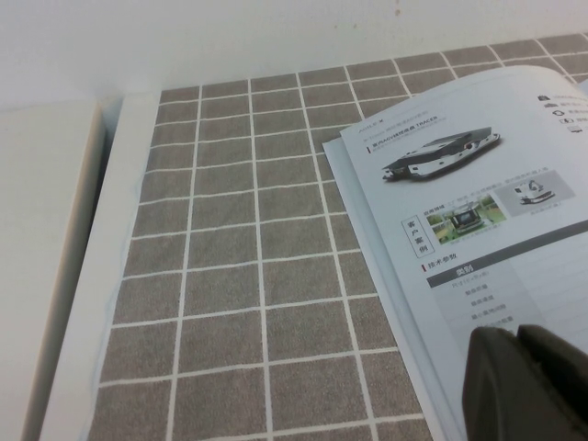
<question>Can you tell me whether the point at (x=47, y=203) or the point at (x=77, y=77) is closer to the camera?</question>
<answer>The point at (x=47, y=203).</answer>
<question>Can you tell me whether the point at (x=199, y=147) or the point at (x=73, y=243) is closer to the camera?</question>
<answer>The point at (x=73, y=243).</answer>
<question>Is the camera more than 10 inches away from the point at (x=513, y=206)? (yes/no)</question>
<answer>Yes.</answer>
